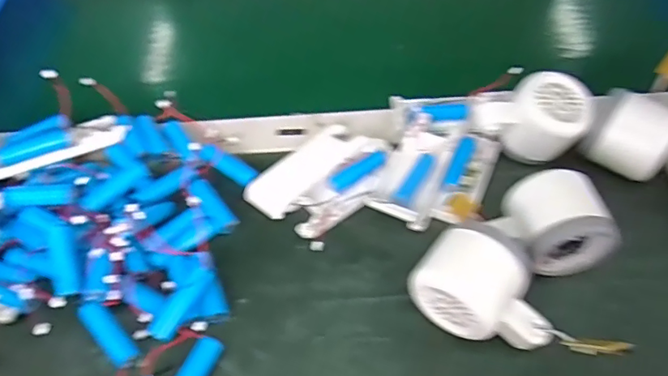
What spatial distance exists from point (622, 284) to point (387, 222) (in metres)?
0.171

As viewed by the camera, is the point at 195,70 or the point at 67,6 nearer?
the point at 67,6

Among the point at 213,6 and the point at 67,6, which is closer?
the point at 67,6

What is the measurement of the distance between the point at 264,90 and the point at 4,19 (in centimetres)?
39.3

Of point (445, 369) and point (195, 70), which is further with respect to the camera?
point (195, 70)

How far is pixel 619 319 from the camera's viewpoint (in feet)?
1.151

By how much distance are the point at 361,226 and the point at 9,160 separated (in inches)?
10.83

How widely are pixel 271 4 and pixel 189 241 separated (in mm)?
581

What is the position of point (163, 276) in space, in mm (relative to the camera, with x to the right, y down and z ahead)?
(-119, 62, 361)

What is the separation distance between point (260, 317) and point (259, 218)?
0.078 m

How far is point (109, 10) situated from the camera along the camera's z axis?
2.362 feet

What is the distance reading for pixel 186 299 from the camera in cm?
33.6

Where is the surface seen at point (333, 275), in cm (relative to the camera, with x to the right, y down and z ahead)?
(0.0, 6.2, 37.1)

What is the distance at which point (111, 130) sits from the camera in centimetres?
42.4

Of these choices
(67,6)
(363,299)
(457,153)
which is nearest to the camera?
(363,299)

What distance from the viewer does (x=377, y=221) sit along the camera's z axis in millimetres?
392

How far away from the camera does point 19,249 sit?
370 millimetres

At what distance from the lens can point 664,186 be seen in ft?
1.320

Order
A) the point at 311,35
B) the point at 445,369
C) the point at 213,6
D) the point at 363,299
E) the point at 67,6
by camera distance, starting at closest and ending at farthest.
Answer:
the point at 445,369 < the point at 363,299 < the point at 67,6 < the point at 213,6 < the point at 311,35

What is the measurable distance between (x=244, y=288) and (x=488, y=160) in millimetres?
216

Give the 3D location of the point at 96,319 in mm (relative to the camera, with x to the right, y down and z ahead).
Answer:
(-156, 86, 341)

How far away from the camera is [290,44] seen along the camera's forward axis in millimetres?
890

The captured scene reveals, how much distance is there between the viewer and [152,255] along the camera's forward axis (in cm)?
36.8
